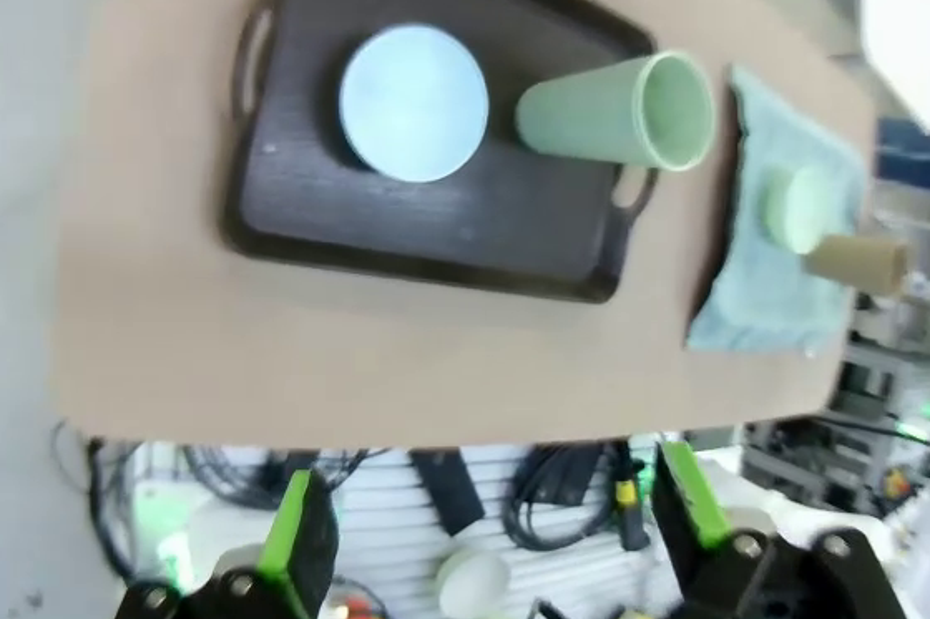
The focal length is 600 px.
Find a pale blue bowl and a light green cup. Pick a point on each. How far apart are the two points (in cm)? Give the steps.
Pale blue bowl: at (412, 85), depth ≈ 44.7 cm
Light green cup: at (603, 116), depth ≈ 41.9 cm
Difference in the image plane ≈ 14.2 cm
Depth difference = 44.7 − 41.9 = 2.8 cm
Straight-line distance = √(difference in the image plane² + depth difference²) = √(14.2² + 2.8²) = 14.5 cm
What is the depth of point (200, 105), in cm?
39.8
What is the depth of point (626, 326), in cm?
70.7
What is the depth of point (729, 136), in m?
0.718
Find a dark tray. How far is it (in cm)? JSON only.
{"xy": [527, 224], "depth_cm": 59.2}
